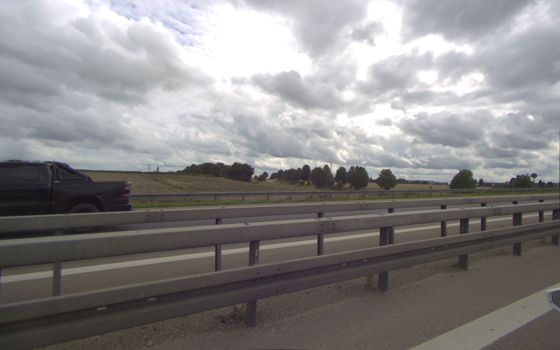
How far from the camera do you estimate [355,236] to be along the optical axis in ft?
23.9

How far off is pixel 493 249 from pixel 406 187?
24.6m

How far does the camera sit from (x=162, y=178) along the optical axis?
9282 millimetres

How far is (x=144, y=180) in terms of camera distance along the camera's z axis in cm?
913

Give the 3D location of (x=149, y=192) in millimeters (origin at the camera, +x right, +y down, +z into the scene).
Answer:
(-4110, 444, 8909)

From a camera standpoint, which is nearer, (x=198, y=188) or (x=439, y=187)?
(x=198, y=188)

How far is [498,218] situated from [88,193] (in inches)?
549

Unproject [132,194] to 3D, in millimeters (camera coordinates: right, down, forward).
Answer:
(-4540, 520, 8709)

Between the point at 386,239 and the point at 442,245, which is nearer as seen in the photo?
the point at 442,245

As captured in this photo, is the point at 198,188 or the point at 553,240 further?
the point at 198,188

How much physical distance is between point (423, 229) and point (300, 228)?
6.44m

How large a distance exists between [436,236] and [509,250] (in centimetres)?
162

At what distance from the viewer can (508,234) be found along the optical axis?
17.0ft

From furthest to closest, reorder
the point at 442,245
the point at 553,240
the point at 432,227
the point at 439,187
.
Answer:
the point at 439,187 → the point at 432,227 → the point at 553,240 → the point at 442,245

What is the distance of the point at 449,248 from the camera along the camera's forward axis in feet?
13.8

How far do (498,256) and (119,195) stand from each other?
31.1ft

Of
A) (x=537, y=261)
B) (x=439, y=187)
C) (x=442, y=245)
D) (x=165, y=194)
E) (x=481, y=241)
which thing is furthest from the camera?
(x=439, y=187)

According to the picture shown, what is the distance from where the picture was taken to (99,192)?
8.25 m

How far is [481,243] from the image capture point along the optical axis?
4609mm

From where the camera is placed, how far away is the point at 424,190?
31.4 metres

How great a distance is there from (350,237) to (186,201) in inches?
215

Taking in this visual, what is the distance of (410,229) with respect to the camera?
8.23 m

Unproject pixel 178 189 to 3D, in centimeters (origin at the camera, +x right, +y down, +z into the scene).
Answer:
(-342, 40, 951)
